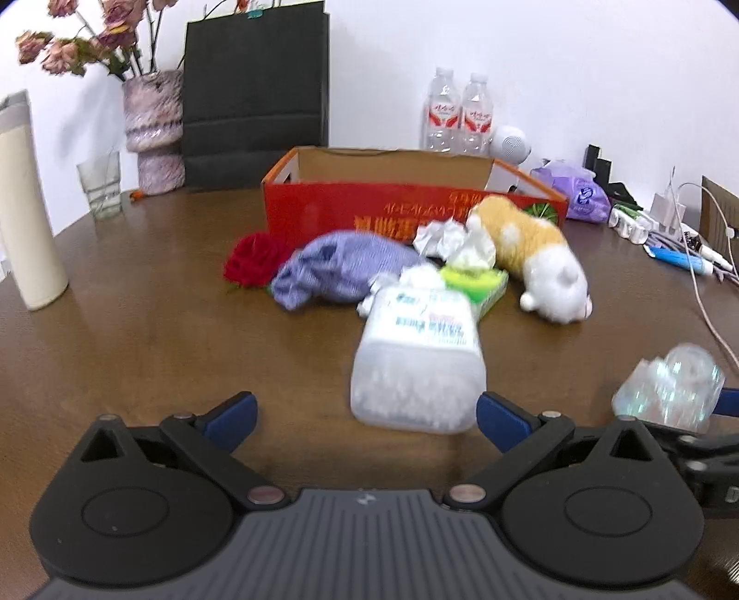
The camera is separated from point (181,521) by 4.6 cm.
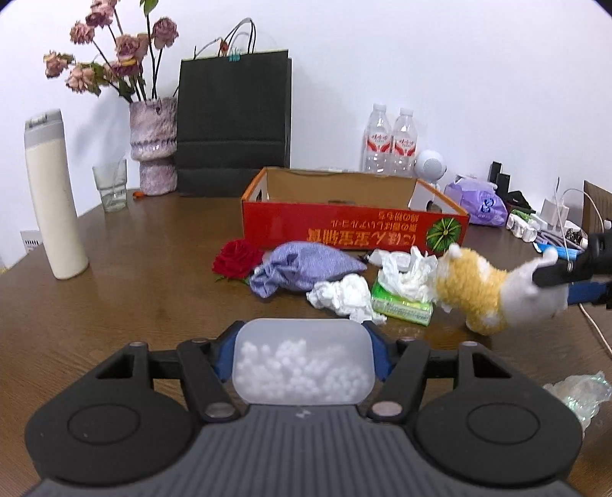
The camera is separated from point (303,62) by 56.0 cm.
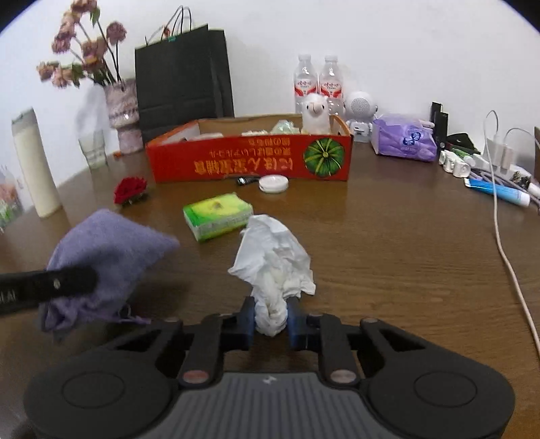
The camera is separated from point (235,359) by 14.4 cm.
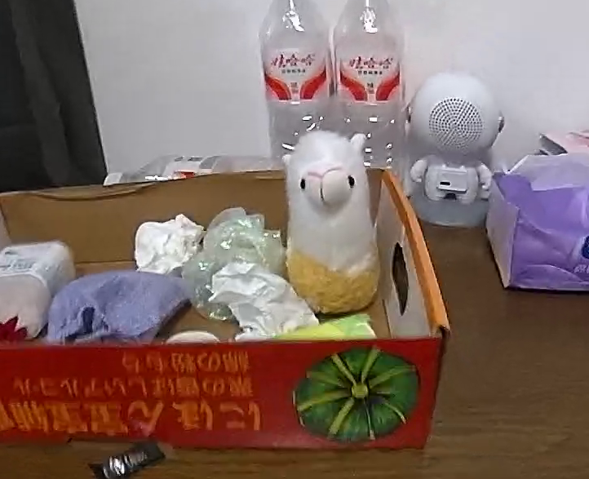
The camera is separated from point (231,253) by 38.2 cm.
